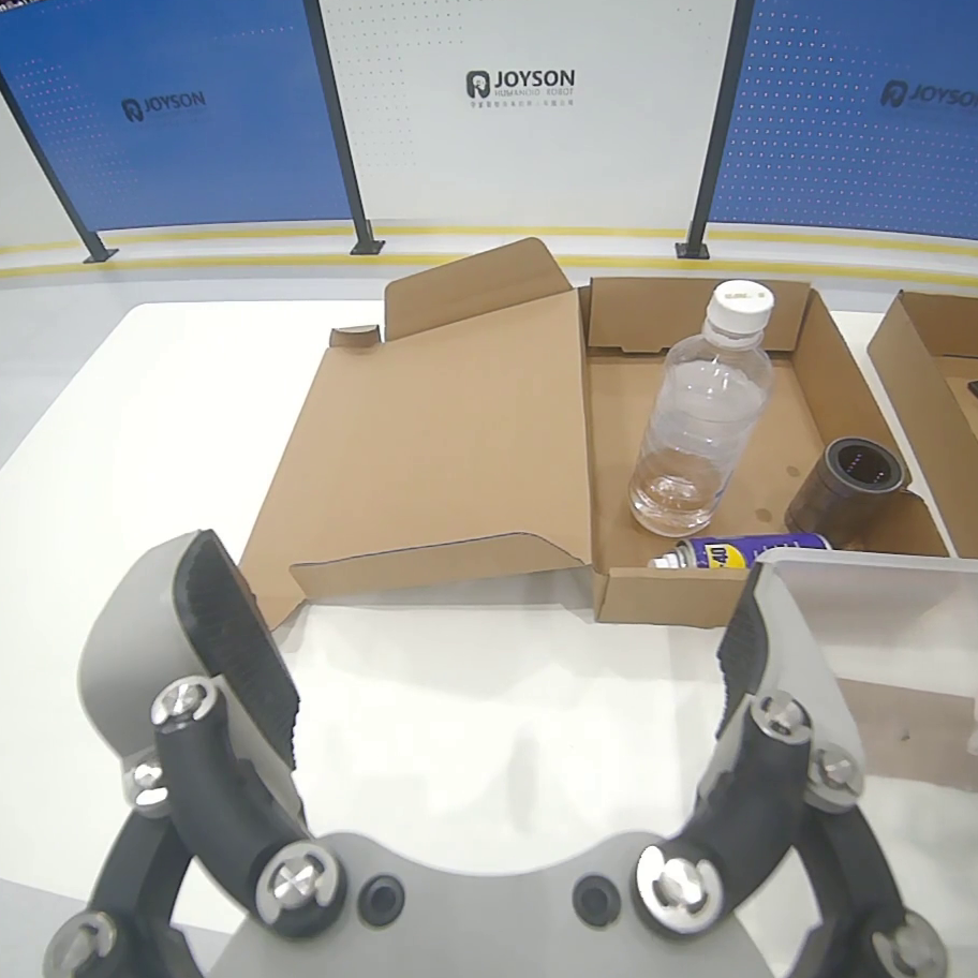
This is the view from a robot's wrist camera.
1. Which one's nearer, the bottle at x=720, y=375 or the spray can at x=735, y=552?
bottle
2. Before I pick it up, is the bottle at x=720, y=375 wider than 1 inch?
yes
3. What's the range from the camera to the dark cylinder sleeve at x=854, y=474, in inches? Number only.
14
